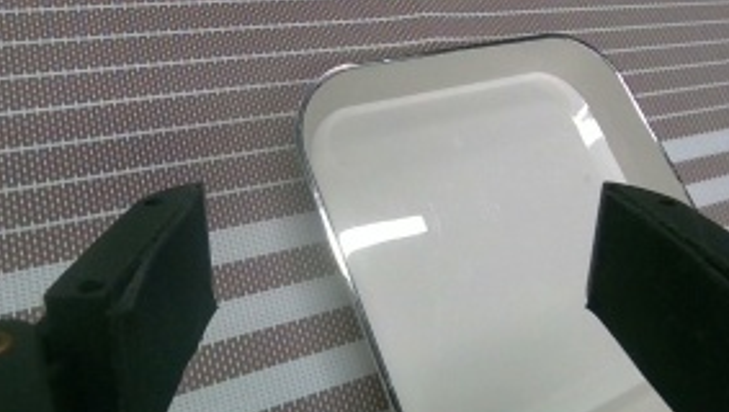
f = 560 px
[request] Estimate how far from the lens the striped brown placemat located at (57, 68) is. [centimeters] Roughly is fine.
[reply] Around 18 centimeters.
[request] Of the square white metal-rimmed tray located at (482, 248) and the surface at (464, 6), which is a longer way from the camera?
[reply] The surface at (464, 6) is further away.
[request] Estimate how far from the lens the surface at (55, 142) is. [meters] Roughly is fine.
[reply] About 0.17 meters.
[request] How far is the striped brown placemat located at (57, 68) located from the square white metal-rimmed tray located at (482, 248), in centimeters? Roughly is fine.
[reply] Somewhere around 16 centimeters.
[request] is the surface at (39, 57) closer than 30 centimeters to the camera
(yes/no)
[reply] Yes
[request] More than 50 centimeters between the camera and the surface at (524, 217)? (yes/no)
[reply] No
